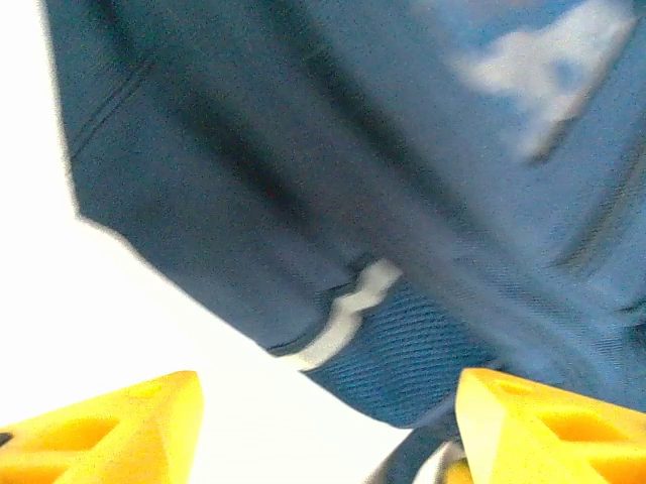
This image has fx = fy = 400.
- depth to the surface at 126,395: 8 cm
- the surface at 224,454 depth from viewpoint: 17 cm
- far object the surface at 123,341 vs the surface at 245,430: the surface at 245,430
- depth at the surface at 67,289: 14 cm
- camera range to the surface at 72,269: 14 cm
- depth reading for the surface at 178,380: 8 cm
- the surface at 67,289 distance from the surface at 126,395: 8 cm
